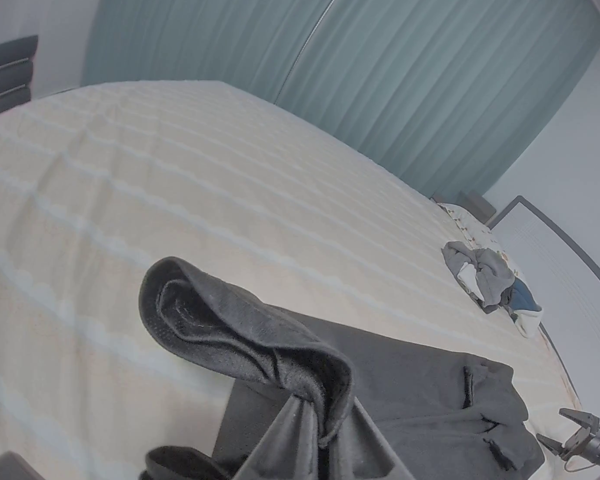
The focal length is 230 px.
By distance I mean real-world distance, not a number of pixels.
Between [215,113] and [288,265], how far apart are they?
1.752ft

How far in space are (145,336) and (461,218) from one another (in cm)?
149.0

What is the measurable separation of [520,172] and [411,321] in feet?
6.222

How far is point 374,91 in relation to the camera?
4.109 ft

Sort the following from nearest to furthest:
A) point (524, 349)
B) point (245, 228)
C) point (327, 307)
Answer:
1. point (327, 307)
2. point (245, 228)
3. point (524, 349)

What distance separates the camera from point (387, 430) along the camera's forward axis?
0.457ft

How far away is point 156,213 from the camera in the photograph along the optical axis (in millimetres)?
225

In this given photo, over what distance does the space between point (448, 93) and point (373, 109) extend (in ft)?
1.720

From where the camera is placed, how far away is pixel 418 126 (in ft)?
4.378

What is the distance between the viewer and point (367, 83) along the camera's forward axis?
1231 mm

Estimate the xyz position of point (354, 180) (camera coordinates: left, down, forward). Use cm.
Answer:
(-16.2, -18.3, 67.1)

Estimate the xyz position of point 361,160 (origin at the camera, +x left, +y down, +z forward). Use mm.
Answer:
(-286, -388, 1043)

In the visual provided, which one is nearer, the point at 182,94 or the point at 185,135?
the point at 185,135

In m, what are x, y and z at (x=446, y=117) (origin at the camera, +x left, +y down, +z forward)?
(-0.949, -0.865, 1.263)

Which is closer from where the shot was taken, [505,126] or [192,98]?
[192,98]

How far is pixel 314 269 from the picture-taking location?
274 mm

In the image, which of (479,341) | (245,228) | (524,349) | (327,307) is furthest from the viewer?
(524,349)

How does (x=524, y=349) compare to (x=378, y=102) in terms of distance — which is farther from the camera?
(x=378, y=102)

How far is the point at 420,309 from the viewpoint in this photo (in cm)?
31.8

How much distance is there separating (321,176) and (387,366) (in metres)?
0.446

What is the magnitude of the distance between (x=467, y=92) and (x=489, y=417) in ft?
5.802

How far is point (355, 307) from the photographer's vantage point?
25.3 centimetres

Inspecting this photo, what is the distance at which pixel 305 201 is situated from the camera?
0.397 meters
